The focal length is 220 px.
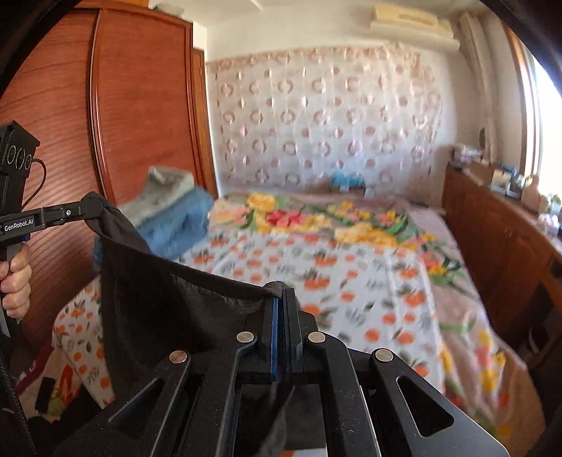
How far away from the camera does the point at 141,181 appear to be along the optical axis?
0.89 m

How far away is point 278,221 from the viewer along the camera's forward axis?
45.64 inches

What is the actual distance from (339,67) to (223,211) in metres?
1.66

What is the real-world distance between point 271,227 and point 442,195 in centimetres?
181.4

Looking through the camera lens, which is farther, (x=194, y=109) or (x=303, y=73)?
(x=303, y=73)

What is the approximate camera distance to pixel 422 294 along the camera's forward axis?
33.0 cm

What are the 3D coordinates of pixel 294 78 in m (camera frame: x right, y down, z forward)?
(0.146, -1.496, 1.633)

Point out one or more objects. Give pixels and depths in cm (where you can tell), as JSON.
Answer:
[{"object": "floral bed", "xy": [351, 281], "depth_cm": 38.7}, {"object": "pants", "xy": [169, 306]}]

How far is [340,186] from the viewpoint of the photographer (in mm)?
1885

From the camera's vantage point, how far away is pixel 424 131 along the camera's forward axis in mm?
1501

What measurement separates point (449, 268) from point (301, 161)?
64.74 inches

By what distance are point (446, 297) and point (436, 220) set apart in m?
0.71

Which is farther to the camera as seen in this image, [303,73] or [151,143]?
[303,73]

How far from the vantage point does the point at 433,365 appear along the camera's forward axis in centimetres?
21.1

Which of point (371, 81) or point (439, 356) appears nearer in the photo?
point (439, 356)

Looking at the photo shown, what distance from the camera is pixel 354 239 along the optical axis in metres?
0.97

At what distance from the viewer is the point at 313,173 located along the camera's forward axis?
2.04 meters

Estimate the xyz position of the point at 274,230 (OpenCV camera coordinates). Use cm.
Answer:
(-2.0, -4.0, 107.5)
